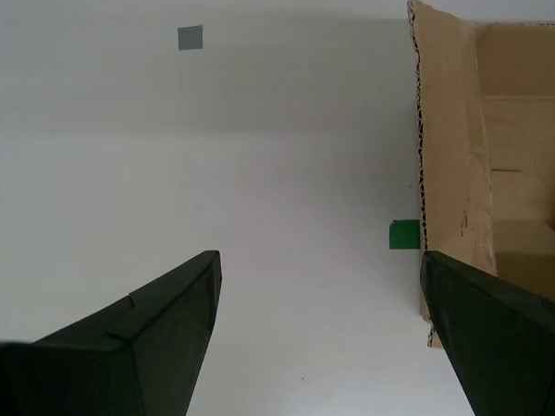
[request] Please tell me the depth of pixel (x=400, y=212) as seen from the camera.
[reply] Pixel (x=400, y=212) sits about 12.4 inches away.
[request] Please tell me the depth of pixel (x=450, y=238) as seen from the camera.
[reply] Pixel (x=450, y=238) sits about 6.4 inches away.
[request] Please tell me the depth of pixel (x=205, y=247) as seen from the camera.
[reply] Pixel (x=205, y=247) sits about 12.8 inches away.
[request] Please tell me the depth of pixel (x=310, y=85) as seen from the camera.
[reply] Pixel (x=310, y=85) sits about 13.2 inches away.
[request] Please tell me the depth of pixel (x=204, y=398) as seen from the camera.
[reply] Pixel (x=204, y=398) sits about 12.2 inches away.
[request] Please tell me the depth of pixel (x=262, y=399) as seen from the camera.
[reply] Pixel (x=262, y=399) sits about 12.1 inches away.
